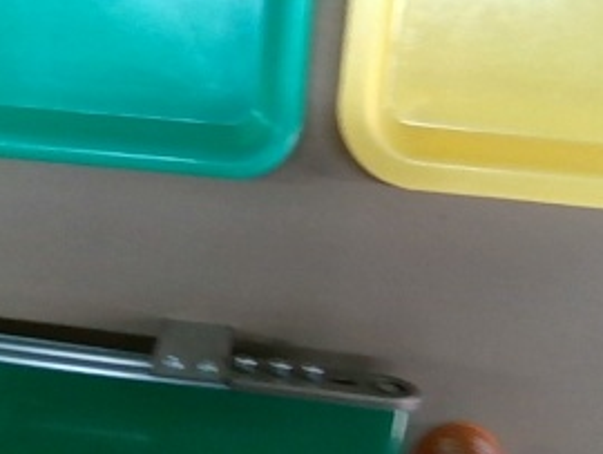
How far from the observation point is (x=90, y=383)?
35.8 centimetres

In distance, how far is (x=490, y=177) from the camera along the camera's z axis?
1.274 feet

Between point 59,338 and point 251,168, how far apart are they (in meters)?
0.135

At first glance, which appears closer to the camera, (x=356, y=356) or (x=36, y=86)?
(x=36, y=86)

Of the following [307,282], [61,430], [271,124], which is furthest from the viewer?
[307,282]

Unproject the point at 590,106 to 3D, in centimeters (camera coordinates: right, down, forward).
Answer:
(13.0, -5.4, 40.5)

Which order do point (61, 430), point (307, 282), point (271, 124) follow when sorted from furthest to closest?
point (307, 282) → point (271, 124) → point (61, 430)

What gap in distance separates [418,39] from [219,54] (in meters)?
0.089

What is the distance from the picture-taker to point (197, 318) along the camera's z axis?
0.425 metres

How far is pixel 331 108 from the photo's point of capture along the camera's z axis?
1.316ft

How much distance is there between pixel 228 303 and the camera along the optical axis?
0.423 metres

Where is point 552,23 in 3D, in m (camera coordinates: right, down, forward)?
(0.110, -0.089, 0.396)

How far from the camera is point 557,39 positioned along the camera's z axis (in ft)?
1.303

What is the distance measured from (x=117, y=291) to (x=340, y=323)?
11.1cm

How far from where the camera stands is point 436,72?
40.0cm

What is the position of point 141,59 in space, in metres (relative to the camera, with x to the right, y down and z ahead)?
(-0.073, -0.076, 0.396)

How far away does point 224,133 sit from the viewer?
0.398 meters

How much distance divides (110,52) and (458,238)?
0.184 meters

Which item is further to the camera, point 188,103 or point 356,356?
point 356,356

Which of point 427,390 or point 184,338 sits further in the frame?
point 427,390

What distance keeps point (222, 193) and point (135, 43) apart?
79mm

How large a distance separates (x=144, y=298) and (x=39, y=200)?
69 mm

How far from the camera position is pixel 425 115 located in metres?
0.404
